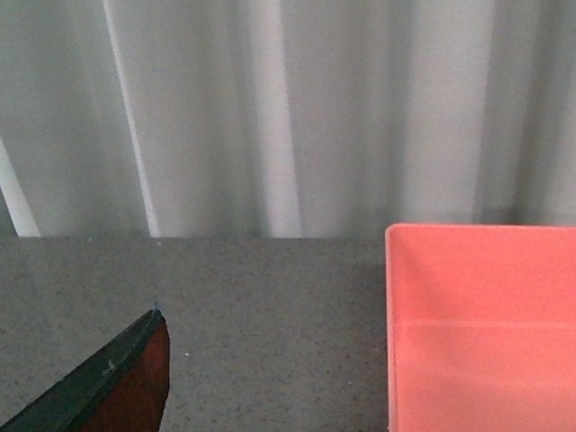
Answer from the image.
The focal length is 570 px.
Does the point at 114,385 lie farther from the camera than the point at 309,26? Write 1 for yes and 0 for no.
0
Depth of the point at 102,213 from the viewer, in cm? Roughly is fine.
74 cm
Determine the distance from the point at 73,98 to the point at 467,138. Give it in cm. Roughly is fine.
43 cm
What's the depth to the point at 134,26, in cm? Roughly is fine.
56 cm
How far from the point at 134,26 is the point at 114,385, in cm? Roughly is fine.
54 cm
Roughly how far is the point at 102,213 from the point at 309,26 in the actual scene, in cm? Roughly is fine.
36 cm
